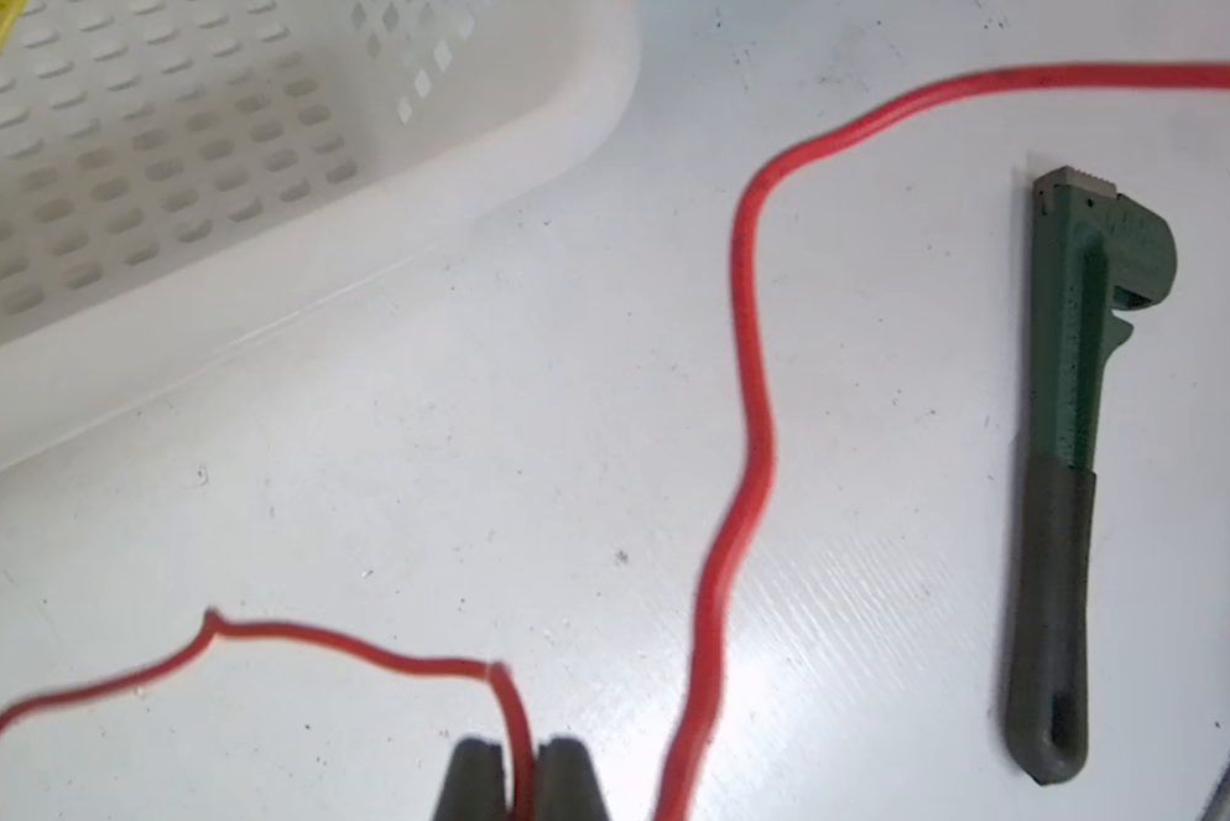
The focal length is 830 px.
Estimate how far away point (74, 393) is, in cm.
13.5
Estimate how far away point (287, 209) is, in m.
0.253
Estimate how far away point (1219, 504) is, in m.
0.357
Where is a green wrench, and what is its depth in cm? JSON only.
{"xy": [1072, 399], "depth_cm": 32.5}
